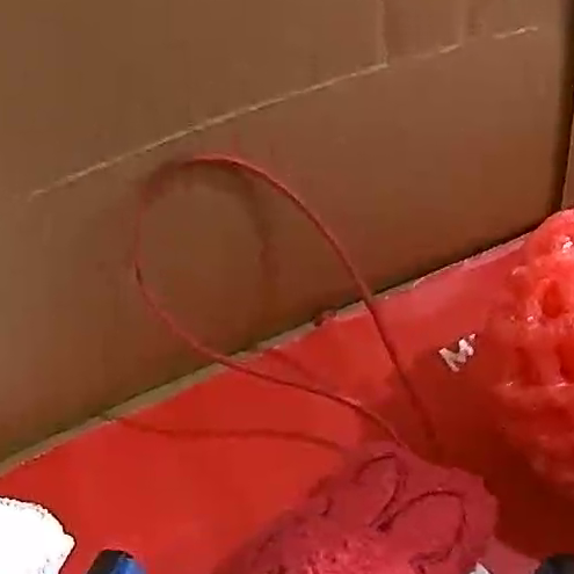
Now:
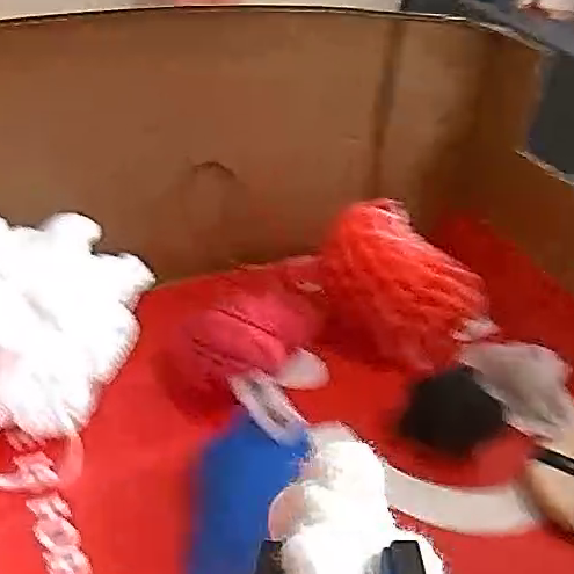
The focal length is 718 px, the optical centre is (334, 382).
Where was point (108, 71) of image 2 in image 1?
out of view
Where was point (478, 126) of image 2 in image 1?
out of view
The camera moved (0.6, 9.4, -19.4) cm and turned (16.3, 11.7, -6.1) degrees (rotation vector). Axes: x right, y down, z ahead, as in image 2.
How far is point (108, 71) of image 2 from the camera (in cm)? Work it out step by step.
Same point in image 1: out of view, so can't triangulate
Estimated depth ≈ 26.3 cm
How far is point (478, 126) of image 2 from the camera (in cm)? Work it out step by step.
Same point in image 1: out of view, so can't triangulate
Estimated depth ≈ 38.2 cm
